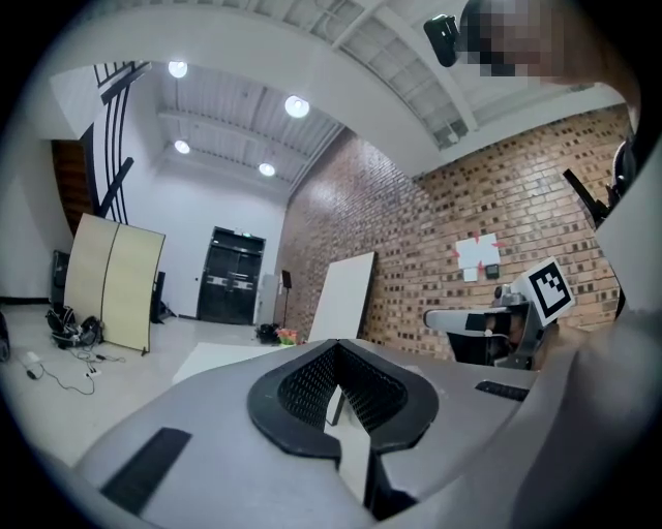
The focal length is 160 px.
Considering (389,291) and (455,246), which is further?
(389,291)

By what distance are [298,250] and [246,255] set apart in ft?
8.819

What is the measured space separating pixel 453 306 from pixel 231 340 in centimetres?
420.2

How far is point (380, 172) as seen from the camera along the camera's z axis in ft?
6.306

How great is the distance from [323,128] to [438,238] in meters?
4.768

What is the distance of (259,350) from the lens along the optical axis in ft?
3.375

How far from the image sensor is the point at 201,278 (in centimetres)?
423.5

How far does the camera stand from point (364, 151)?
2.344m

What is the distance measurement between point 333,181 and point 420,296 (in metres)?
2.823

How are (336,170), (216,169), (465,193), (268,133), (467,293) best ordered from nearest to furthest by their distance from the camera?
(467,293) < (465,193) < (336,170) < (268,133) < (216,169)

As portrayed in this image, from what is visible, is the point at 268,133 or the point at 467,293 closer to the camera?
the point at 467,293

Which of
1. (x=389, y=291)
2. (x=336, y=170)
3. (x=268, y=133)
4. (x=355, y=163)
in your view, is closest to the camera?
(x=389, y=291)

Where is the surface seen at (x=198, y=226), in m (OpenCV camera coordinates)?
(-4.650, -1.233, 4.287)

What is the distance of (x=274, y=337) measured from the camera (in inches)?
141.46

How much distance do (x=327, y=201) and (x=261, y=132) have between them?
3753mm

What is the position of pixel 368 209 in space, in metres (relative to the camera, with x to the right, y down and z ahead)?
(0.459, -0.712, 1.984)

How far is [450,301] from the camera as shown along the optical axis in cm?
99.1

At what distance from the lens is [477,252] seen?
886 mm

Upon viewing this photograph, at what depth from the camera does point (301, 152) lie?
476.8 centimetres

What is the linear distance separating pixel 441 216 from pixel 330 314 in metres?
1.568

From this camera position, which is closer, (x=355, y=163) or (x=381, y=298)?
(x=381, y=298)

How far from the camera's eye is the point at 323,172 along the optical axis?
3.710 meters

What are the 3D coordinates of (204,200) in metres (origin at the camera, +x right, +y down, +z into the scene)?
(-4.633, -2.213, 4.423)
